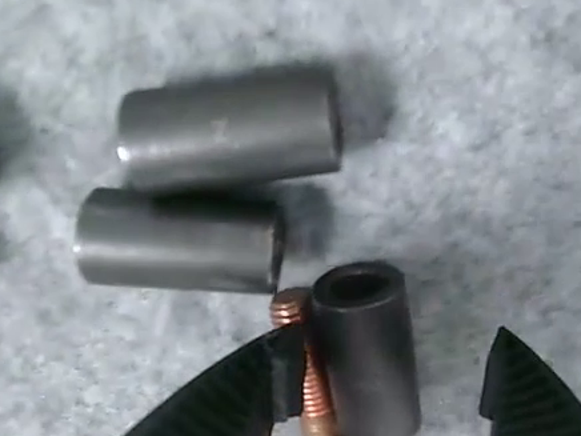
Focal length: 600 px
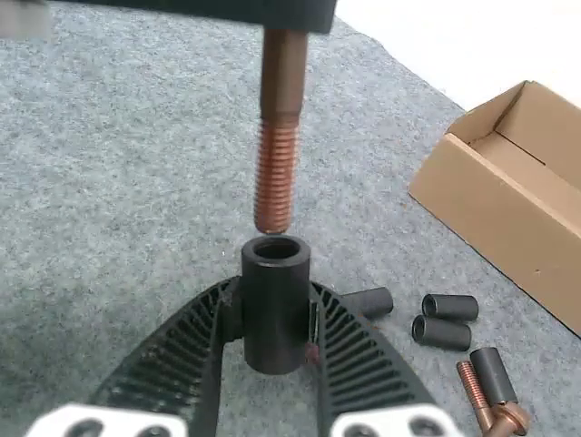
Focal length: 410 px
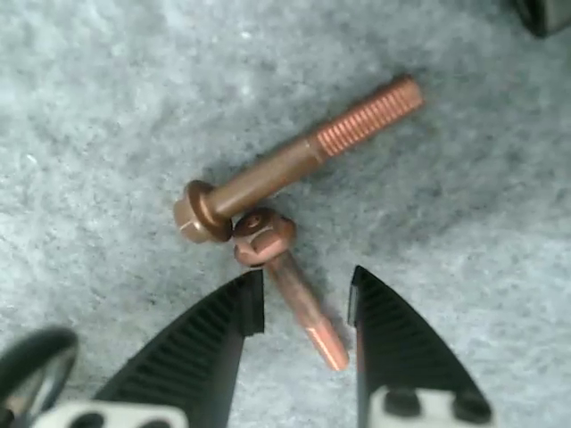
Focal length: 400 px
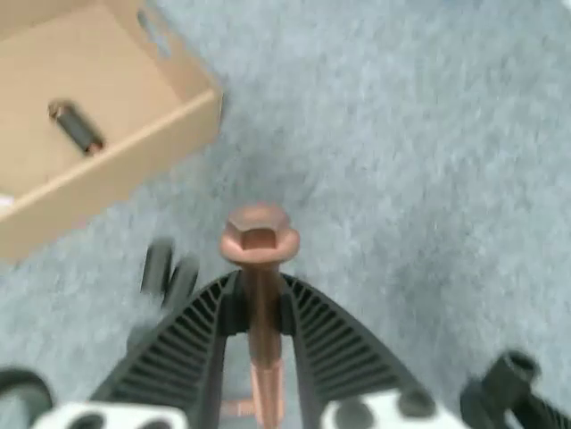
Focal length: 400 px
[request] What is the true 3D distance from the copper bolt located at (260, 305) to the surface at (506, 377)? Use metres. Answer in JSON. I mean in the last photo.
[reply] {"answer_m": 0.141}
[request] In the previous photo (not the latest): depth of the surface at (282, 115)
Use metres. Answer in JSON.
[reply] {"answer_m": 0.112}
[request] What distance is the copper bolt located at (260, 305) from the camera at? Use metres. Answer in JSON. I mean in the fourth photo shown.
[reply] {"answer_m": 0.116}
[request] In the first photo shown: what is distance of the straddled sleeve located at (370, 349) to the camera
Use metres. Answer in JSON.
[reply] {"answer_m": 0.109}
